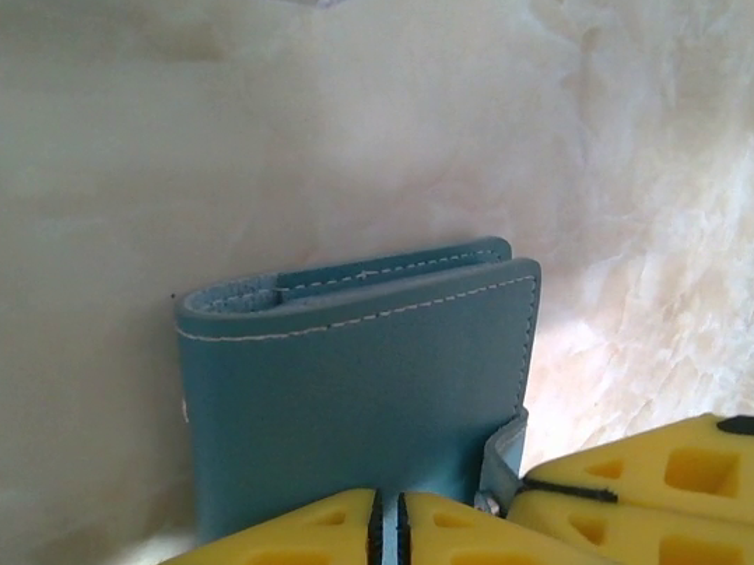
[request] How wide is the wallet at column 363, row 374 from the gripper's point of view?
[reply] approx. 4.1 centimeters
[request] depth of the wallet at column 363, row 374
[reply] approx. 8.5 centimeters
